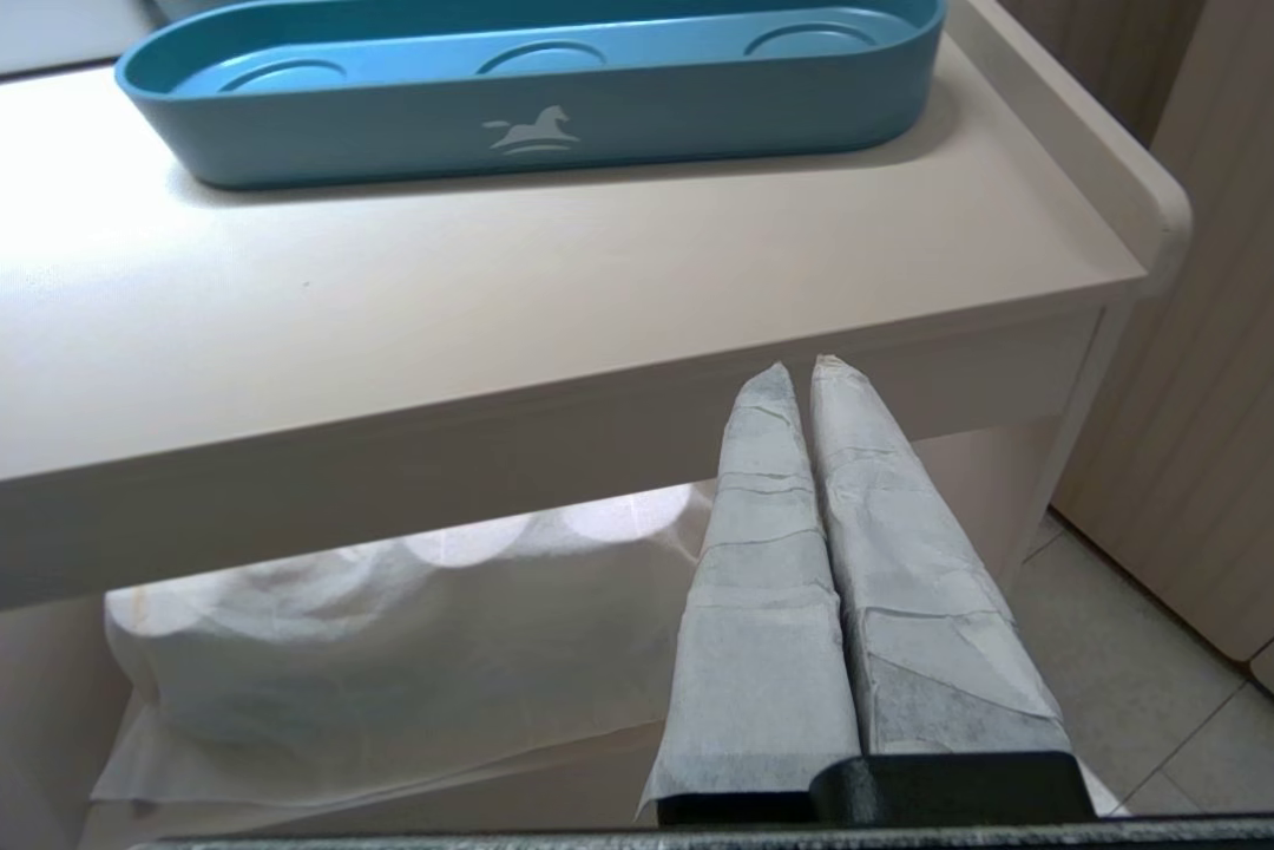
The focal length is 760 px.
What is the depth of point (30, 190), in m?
0.42
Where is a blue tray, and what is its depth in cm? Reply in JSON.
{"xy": [341, 131], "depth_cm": 37.5}
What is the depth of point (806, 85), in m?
0.36
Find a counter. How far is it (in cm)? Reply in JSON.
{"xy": [460, 319], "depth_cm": 32.5}
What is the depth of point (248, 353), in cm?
32.0
